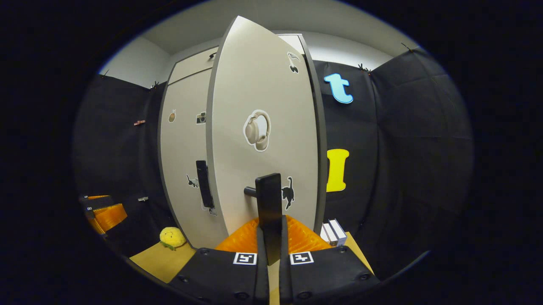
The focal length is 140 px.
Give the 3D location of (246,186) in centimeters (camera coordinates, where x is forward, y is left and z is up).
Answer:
(13.0, 2.6, -3.5)

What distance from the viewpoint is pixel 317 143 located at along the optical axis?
0.713ft

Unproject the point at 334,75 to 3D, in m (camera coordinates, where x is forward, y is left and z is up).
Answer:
(0.652, -0.392, 0.579)

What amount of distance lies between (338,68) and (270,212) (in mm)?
1018

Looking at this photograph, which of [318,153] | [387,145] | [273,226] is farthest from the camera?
[387,145]

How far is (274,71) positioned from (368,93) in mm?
868

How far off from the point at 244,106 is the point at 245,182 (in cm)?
8.7

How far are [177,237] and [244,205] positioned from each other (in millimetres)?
445

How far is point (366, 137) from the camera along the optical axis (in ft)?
2.163

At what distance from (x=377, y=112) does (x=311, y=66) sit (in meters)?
0.742

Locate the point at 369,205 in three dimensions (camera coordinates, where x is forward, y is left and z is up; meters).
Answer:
(0.658, -0.624, -0.365)

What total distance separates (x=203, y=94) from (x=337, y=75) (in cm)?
81.5

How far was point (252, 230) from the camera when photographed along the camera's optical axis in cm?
10.6

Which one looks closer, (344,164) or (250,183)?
(250,183)

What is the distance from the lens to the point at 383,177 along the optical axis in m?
0.596

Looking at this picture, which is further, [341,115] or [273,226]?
[341,115]

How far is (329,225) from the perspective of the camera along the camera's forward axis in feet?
1.164

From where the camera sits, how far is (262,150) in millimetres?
146

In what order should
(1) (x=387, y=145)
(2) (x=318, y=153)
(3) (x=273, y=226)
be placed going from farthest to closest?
(1) (x=387, y=145), (2) (x=318, y=153), (3) (x=273, y=226)

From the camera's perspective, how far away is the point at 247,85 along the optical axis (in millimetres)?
130

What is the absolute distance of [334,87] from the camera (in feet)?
2.134

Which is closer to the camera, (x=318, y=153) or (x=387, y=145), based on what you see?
(x=318, y=153)

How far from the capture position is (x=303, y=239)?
0.083 metres
